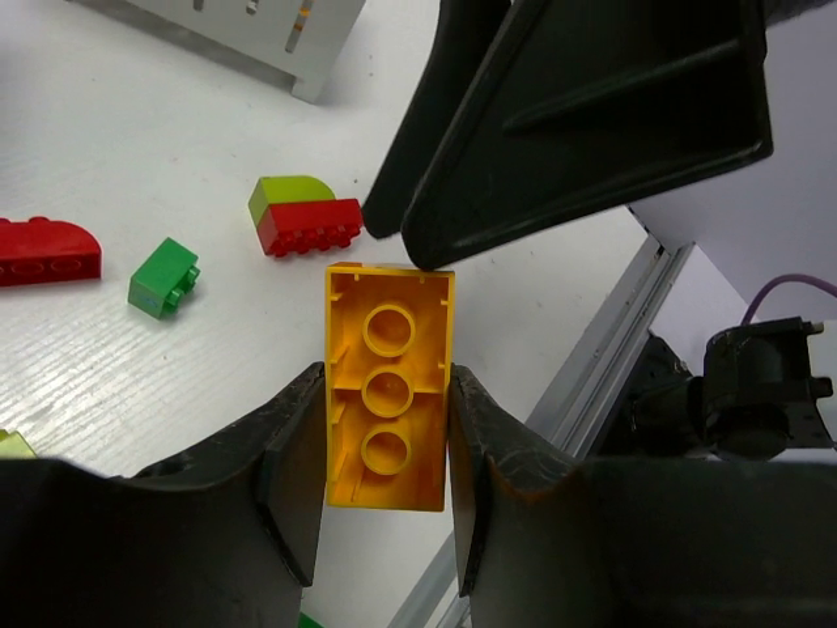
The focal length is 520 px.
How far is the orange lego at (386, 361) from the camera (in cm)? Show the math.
Physical span ≈ 6.0 cm
Opposite edges: (381, 507), (390, 269)
Span in the image = √((390 - 381)² + (507 - 269)²) = 238 px
Depth = focal length · physical span / span in the image = 520 · 6.0 / 238 = 13.1 cm
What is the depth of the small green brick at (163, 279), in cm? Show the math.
Physical span ≈ 4.0 cm
Opposite edges: (142, 309), (186, 250)
Span in the image = √((186 - 142)² + (309 - 250)²) = 74 px
Depth = focal length · physical span / span in the image = 520 · 4.0 / 74 = 28.1 cm
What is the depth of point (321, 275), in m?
0.351
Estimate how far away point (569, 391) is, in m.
0.430
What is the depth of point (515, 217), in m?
0.118
